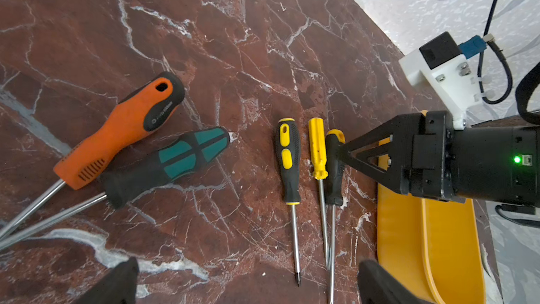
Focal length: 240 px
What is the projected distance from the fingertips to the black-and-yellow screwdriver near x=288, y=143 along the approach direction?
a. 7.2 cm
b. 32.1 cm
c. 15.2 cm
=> c. 15.2 cm
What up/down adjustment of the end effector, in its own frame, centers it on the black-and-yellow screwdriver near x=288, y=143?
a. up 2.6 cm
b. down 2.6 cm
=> b. down 2.6 cm
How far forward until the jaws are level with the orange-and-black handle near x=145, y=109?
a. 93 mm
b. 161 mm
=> a. 93 mm
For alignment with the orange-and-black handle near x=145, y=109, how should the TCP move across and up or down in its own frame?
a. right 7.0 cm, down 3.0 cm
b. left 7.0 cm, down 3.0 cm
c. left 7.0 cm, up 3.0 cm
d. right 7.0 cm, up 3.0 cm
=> c. left 7.0 cm, up 3.0 cm
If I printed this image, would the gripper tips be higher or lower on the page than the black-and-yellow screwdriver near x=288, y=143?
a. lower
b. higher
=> a. lower
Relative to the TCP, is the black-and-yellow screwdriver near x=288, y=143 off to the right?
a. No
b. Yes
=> b. Yes
